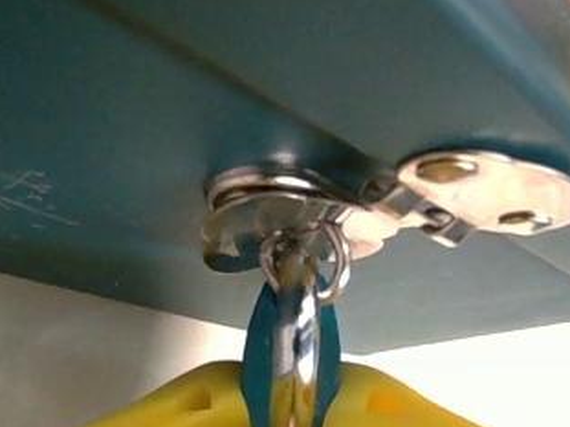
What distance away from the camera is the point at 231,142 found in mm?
73

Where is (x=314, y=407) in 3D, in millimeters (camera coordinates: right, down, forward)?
(3, 21, 79)

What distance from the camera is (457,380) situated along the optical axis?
0.624ft

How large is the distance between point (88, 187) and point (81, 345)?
0.113 feet

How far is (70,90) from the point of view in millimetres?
66

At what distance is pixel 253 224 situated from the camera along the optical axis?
0.275ft

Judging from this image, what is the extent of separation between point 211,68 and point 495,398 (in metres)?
0.171

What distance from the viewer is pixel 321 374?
0.082 metres

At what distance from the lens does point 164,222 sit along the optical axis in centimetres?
9.4

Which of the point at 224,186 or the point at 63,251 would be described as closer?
the point at 224,186

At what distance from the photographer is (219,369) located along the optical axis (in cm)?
9.2

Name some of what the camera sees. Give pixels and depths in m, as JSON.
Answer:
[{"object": "key", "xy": [292, 341], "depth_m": 0.079}, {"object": "silvery lock", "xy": [387, 195], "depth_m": 0.077}]

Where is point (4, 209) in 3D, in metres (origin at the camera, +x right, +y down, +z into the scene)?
(-0.035, -0.001, 0.091)

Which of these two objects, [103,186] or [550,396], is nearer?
[103,186]

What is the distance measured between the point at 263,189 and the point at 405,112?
21mm

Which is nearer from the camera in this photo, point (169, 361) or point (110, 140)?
point (110, 140)

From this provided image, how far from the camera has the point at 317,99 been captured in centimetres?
6.2
